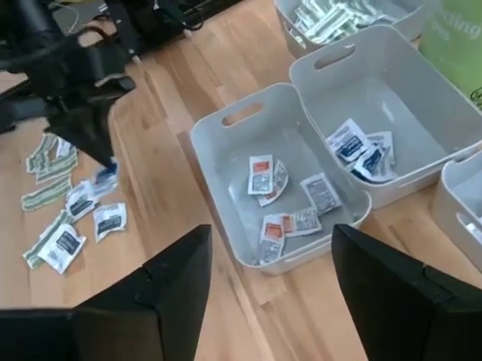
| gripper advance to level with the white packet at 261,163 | 0.315 metres |
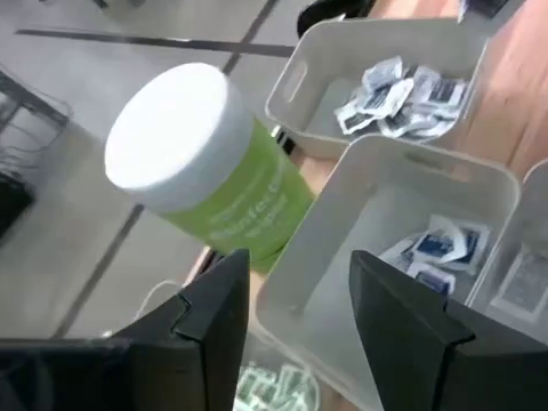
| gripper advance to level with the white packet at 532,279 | 0.153 metres |
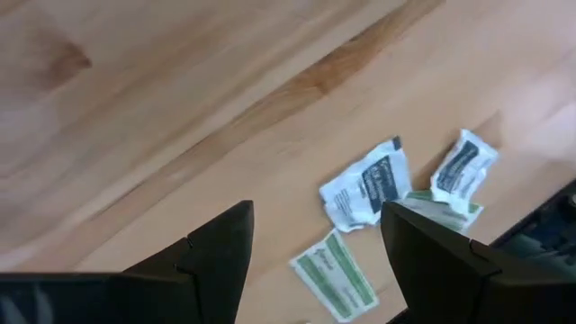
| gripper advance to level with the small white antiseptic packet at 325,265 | 0.056 metres |
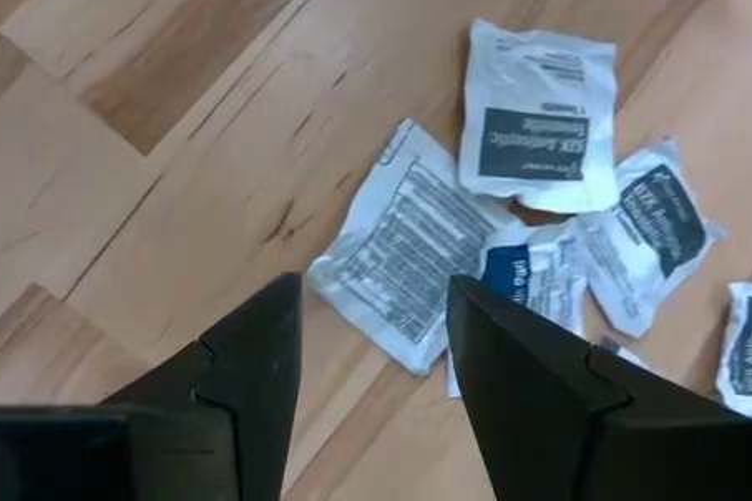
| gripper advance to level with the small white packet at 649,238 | 0.064 metres |
